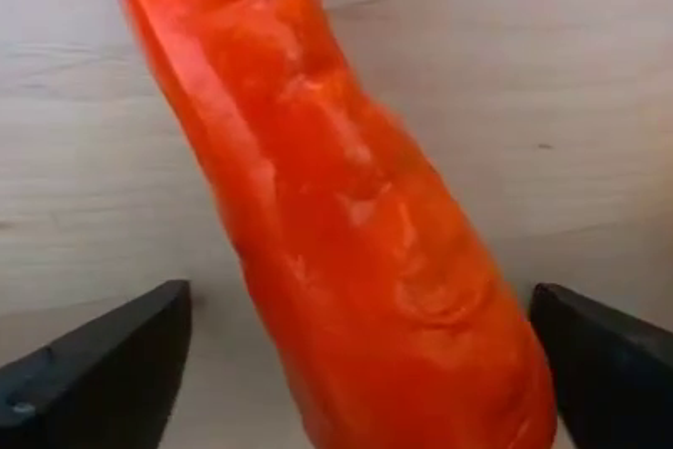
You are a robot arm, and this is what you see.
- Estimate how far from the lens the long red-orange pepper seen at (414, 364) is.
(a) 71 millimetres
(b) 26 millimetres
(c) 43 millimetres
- a
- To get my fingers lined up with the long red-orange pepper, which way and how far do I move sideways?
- right: 6 millimetres
